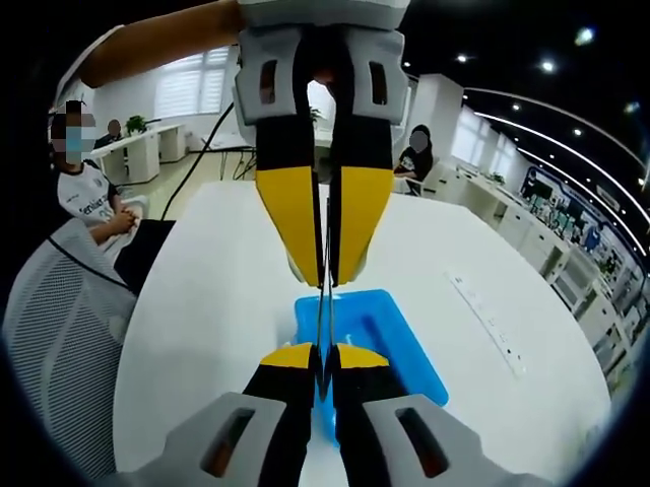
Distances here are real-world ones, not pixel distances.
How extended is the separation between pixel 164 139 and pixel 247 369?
4.342m

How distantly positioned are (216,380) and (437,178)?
4248 millimetres

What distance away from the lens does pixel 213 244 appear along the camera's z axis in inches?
14.04

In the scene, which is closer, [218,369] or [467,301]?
[218,369]

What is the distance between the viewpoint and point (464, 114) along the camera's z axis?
11.180 ft

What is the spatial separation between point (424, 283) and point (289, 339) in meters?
0.270

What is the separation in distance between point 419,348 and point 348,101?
0.753 feet

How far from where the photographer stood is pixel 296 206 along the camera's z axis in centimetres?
7.2

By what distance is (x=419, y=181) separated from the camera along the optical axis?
2.083 meters

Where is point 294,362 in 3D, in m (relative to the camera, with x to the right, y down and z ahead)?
(-0.014, 0.050, 0.083)

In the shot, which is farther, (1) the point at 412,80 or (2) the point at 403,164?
(1) the point at 412,80

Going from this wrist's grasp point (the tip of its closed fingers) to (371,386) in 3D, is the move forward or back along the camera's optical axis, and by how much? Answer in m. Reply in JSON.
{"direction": "back", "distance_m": 0.061}

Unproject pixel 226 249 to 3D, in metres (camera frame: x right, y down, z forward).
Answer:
(-0.178, 0.002, 0.354)

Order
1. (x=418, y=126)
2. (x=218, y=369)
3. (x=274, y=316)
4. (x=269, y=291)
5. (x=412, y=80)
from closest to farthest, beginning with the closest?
(x=218, y=369) < (x=274, y=316) < (x=269, y=291) < (x=418, y=126) < (x=412, y=80)

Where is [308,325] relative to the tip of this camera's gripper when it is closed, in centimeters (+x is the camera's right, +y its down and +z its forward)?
(-2.6, 2.6, 10.7)

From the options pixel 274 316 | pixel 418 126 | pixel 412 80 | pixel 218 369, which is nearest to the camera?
pixel 218 369

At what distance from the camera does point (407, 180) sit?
6.763 ft

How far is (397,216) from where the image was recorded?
612 mm

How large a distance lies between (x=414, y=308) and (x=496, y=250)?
0.547 m

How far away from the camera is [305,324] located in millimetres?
220

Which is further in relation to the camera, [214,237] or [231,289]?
[214,237]

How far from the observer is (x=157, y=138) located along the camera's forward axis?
2.247 metres

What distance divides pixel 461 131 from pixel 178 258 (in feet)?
17.813

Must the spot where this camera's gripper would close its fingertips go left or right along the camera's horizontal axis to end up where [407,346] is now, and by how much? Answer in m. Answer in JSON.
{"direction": "right", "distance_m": 0.089}

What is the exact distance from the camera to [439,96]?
2908 mm

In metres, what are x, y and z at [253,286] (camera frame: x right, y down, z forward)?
(-0.108, 0.057, 0.299)

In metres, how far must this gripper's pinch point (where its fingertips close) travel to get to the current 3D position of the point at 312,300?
0.110
